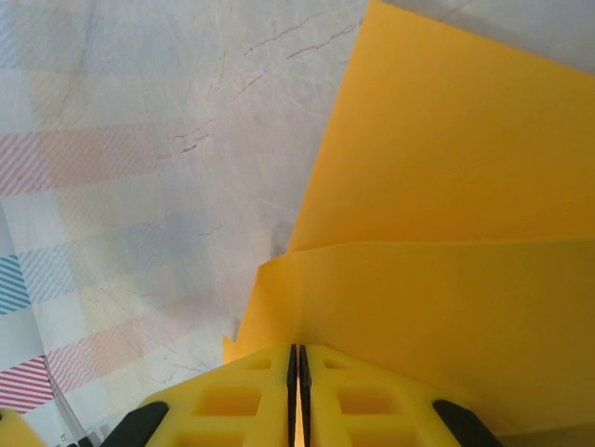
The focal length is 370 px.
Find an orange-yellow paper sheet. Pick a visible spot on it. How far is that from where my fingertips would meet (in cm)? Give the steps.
Where the fingertips would meet: at (298, 362), depth: about 9.3 cm
Orange-yellow paper sheet: at (439, 263), depth: about 6.2 cm
Ahead = object depth - fingertip depth = 6.2 - 9.3 = -3.1 cm
Right of the fingertips: about 2.4 cm
Down from the fingertips: about -2.9 cm
Total distance = sqrt(ahead^2 + right^2 + down^2) = sqrt((-3.1)^2 + 2.4^2 + (-2.9)^2) = 4.9 cm
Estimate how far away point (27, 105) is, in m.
0.249
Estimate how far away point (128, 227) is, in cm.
16.6
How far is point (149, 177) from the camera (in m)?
0.138
